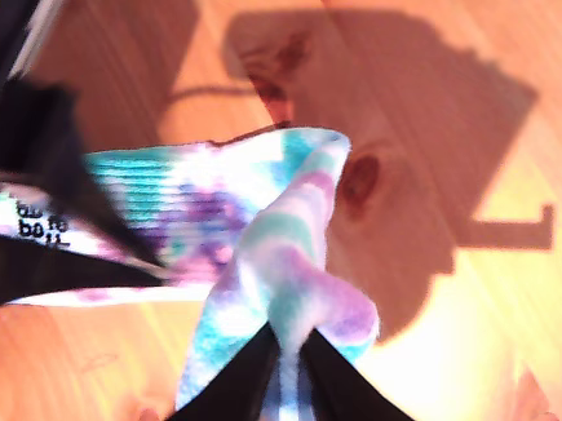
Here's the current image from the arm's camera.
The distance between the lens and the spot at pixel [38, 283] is 18.6 cm.
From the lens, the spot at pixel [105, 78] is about 29.5 cm away.
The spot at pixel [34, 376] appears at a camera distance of 29.2 cm.
